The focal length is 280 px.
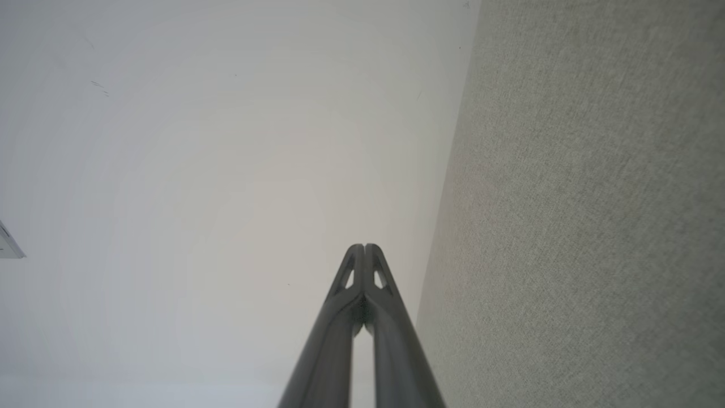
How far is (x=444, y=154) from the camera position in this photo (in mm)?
586

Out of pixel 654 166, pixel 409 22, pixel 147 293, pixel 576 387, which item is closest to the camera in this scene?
pixel 654 166

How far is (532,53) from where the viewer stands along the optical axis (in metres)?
0.197

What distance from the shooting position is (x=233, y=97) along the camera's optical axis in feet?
1.618

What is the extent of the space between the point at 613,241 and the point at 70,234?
2.799 ft

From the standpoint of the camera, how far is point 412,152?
56.1cm

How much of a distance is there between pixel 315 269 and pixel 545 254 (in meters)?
0.543

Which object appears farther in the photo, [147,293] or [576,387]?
[147,293]

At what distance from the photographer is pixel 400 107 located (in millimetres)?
526

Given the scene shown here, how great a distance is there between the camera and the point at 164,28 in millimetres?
427

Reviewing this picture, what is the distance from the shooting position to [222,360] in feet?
2.503

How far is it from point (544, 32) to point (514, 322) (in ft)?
0.679

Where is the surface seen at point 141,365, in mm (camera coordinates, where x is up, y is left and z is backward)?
(-436, 591, -725)

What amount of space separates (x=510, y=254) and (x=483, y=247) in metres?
0.040

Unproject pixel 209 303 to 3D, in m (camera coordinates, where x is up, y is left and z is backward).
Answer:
(-0.249, 0.376, -0.687)

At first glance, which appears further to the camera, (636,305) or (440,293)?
(440,293)

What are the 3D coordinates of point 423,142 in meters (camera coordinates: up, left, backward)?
(0.120, -0.124, -0.562)

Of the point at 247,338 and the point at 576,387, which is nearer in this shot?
the point at 576,387

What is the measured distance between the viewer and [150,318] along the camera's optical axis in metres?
0.682

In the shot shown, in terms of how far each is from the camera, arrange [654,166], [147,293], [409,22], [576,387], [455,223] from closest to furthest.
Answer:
[654,166] → [576,387] → [455,223] → [409,22] → [147,293]

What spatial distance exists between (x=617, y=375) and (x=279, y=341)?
76.7 cm

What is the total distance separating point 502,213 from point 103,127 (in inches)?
25.72

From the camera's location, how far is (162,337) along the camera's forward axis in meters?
0.709
